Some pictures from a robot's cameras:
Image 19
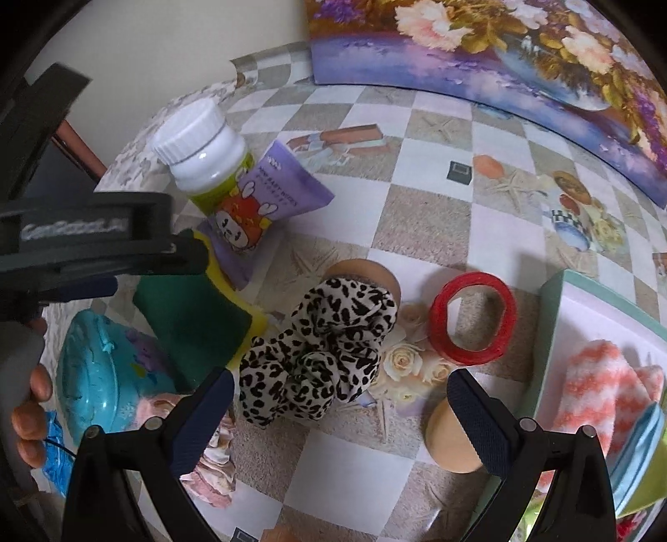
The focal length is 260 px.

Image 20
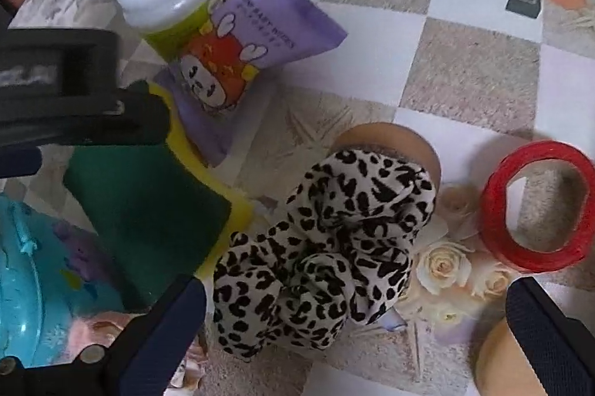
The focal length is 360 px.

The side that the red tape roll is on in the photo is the right.
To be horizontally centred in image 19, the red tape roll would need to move left.
